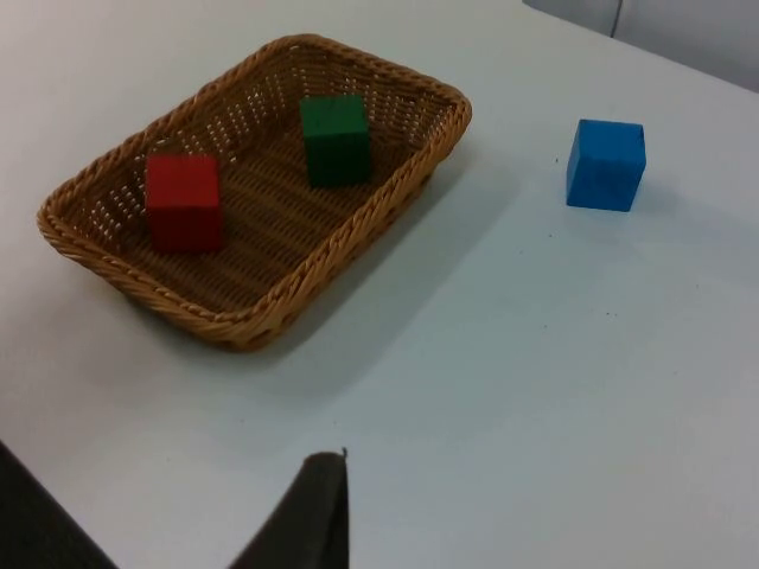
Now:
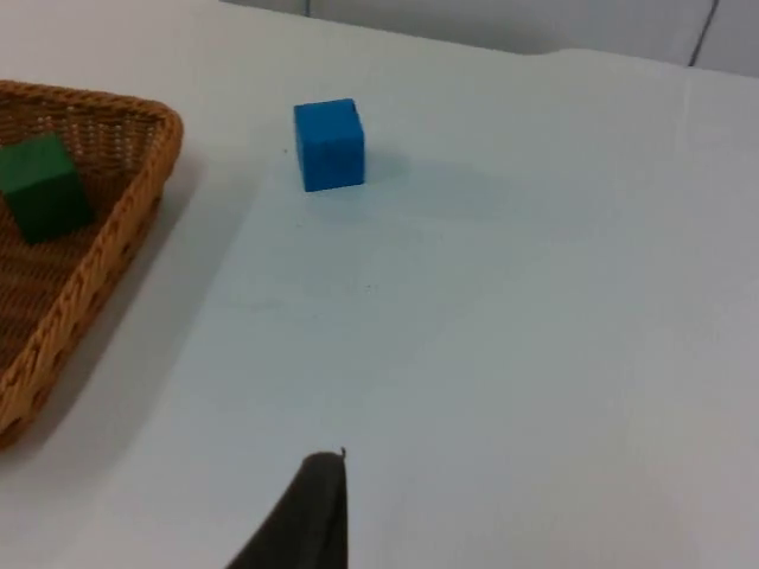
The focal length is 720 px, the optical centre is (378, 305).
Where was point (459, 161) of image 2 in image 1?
[737, 214]
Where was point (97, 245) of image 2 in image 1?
[372, 202]
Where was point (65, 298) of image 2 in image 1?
[335, 239]
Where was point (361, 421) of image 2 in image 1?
[563, 436]
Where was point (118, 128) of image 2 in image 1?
[411, 104]
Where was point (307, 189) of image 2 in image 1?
[569, 202]
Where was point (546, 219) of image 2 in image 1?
out of view
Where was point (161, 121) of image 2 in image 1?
[453, 106]
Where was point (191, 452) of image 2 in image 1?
[398, 409]
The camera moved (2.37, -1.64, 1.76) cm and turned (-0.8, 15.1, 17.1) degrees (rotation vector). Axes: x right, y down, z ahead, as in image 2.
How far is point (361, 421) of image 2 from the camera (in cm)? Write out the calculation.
Same point in image 1: (563, 436)
Lens distortion: small
With the camera's turn undone = (563, 436) rotated by (0.8, -15.1, -17.1) degrees = (399, 391)
Shift in x = 399 - 361 = 38 px
Pixels from centre = 399 - 378 = 21 px
Depth = (focal length * move right - pixels from centre * move ahead) / shift = (720 * 2.37 - 21 * 1.76) / 38 = (1706.4 - 36.96) / 38 = 1669.44 / 38 = 43.9 cm
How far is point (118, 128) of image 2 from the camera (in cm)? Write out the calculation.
Same point in image 1: (411, 104)
Lens distortion: small
With the camera's turn undone = (411, 104) rotated by (0.8, -15.1, -17.1) degrees = (156, 114)
Shift in x = 156 - 118 = 38 px
Pixels from centre = 156 - 378 = -222 px
Depth = (focal length * move right - pixels from centre * move ahead) / shift = (720 * 2.37 - (-222) * 1.76) / 38 = (1706.4 - (-390.72)) / 38 = 2097.12 / 38 = 55.2 cm
